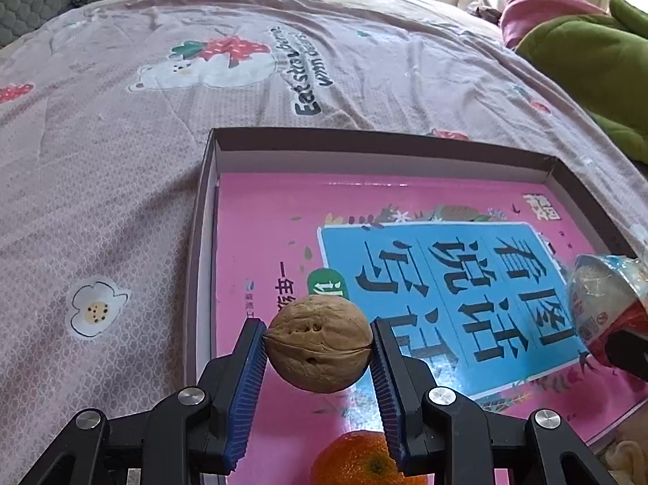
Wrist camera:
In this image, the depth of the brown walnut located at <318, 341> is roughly 10.2 cm.
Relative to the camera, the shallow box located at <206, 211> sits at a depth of 17.8 cm.
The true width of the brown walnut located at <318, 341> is 3.3 cm.
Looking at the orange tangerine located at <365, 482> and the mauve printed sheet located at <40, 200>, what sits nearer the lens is the orange tangerine.
